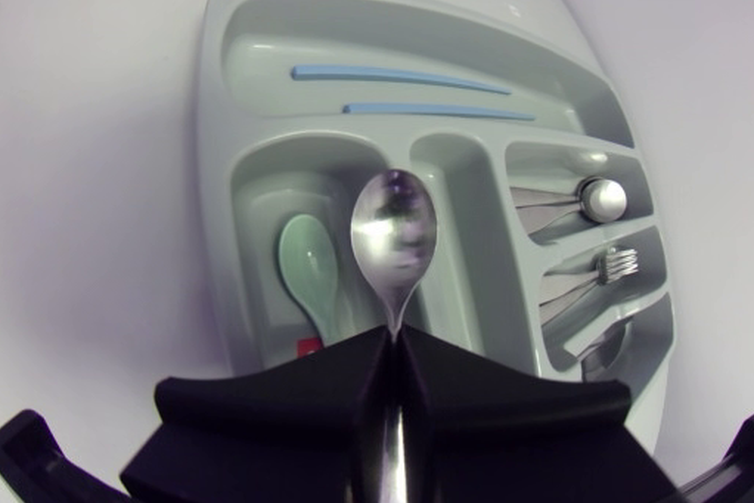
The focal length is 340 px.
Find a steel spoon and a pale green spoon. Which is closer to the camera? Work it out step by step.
Steel spoon: at (394, 233), depth ≈ 10.2 cm
Pale green spoon: at (310, 269), depth ≈ 13.4 cm
Comparison: 10.2 < 13.4
Closer: steel spoon
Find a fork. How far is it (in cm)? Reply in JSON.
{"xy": [617, 264], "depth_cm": 26.3}
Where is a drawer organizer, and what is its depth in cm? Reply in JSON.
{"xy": [222, 143], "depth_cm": 9.6}
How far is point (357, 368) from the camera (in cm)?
6.3
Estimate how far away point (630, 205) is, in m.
0.271
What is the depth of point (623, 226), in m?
0.230
